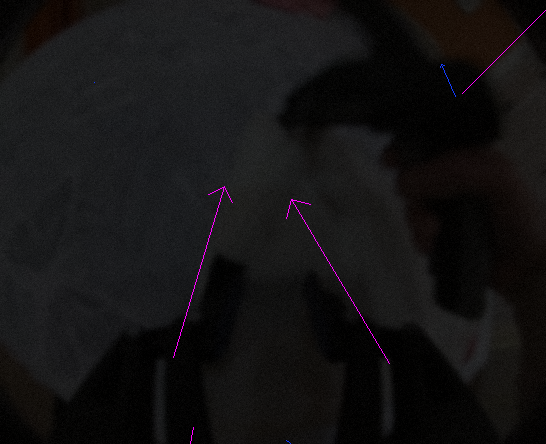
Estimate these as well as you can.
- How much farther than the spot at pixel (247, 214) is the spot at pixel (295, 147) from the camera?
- About 2.7 cm
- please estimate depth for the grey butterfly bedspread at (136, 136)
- About 14.2 cm
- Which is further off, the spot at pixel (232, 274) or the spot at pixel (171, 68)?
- The spot at pixel (171, 68)
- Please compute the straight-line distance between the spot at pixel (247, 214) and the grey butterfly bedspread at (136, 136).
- About 12.5 cm
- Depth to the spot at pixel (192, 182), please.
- About 15.1 cm
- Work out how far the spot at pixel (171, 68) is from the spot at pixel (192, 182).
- About 17.2 cm
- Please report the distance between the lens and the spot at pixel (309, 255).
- About 12.9 cm
